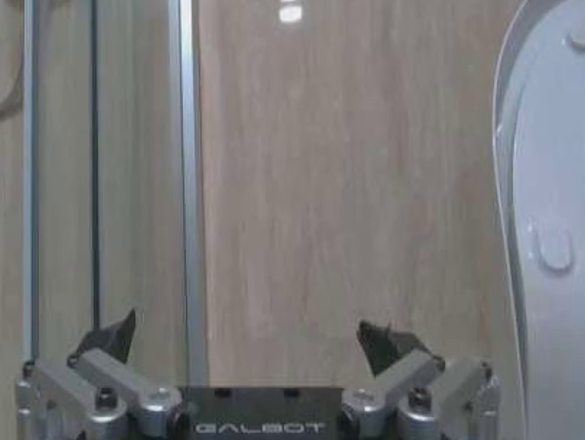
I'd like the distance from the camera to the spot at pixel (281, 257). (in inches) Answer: 34.3 in.
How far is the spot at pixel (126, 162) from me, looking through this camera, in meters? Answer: 0.603 m.
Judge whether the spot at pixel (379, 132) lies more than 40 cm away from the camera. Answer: Yep.
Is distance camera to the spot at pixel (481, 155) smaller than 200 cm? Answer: Yep.
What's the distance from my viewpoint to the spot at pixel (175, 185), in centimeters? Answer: 81.4 cm.
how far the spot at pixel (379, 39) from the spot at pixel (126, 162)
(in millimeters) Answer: 519 mm.
